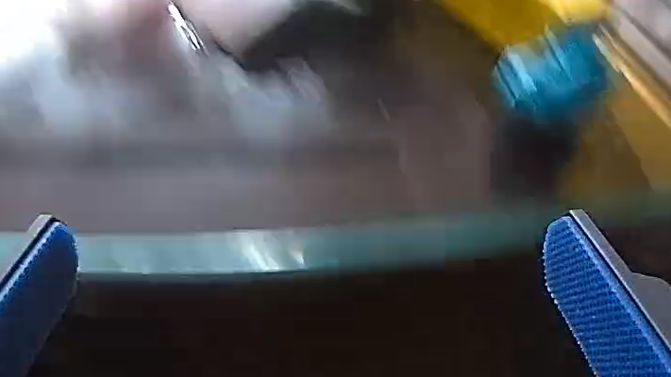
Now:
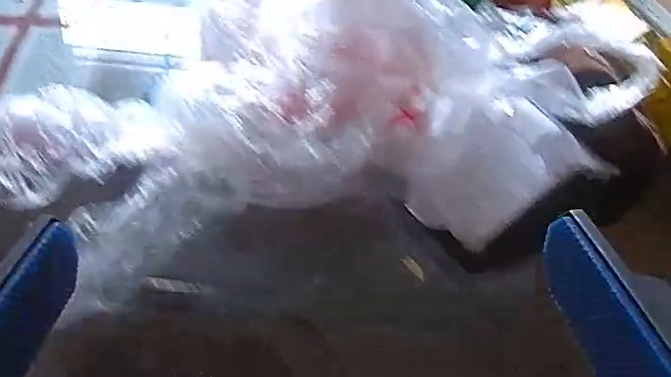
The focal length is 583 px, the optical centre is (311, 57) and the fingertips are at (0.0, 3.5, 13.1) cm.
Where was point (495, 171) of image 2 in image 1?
[250, 1]
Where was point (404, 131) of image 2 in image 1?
out of view
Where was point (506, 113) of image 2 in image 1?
out of view
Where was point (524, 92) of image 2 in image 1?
out of view
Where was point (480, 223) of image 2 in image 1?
[240, 38]
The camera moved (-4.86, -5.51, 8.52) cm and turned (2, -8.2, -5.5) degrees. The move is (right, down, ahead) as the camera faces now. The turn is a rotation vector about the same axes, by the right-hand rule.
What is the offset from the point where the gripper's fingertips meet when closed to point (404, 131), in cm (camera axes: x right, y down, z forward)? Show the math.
Match in image 1: out of view, so can't triangulate
Depth by eye ~ 18.5 cm
Right of the camera = (x - centre x) * depth / focal length = (404 - 311) * 18.5 / 583 = 3.0 cm
Down from the camera = (y - centre y) * depth / focal length = (131 - 57) * 18.5 / 583 = 2.3 cm
From the fingertips = (right, down, depth) - fingertips = (3.0, 2.3, 18.5) - (0.0, 3.5, 13.1) = (3.0, -1.2, 5.4) cm
Is that point where the fingertips would close? no
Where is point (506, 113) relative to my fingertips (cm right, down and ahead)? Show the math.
Match in image 1: out of view, so can't triangulate
Depth by eye ~ 18.0 cm
Right of the camera ~ 6.3 cm
Down from the camera ~ 1.8 cm
From the fingertips = (right, down, depth) - fingertips = (6.3, 1.8, 18.0) - (0.0, 3.5, 13.1) = (6.3, -1.7, 4.9) cm
Is that point where the fingertips would close? no
